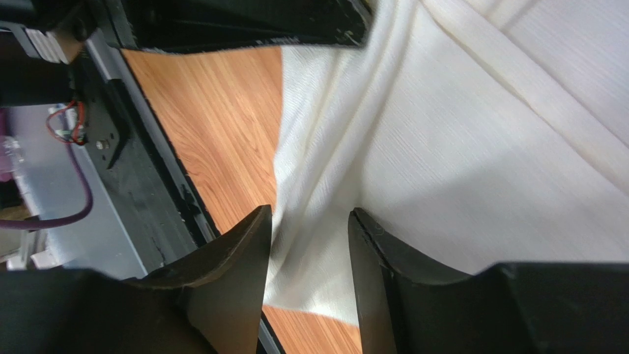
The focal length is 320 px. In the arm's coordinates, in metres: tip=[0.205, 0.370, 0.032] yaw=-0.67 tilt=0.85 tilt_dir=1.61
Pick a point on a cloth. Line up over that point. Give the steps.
Cloth: at (455, 128)
Going straight down, the gripper lands at: (310, 211)
Gap right in the image ≈ 0.057 m
Gap up in the image ≈ 0.043 m
Image right, in the arm's axes = (cos(yaw), sin(yaw)) = (cos(-0.67), sin(-0.67)) = (0.784, -0.621)
Image up, in the arm's axes = (-sin(yaw), cos(yaw)) = (0.621, 0.784)
Move = gap right × image right + gap up × image up = 0.057 × (0.784, -0.621) + 0.043 × (0.621, 0.784) = (0.071, -0.002) m
New position = tip + move = (0.205, 0.370) + (0.071, -0.002) = (0.276, 0.368) m
Distance to move = √(0.071² + (-0.002)²) = 0.071 m
Lined up before the move (within 0.02 m)? 0.071 ≥ 0.02, so no
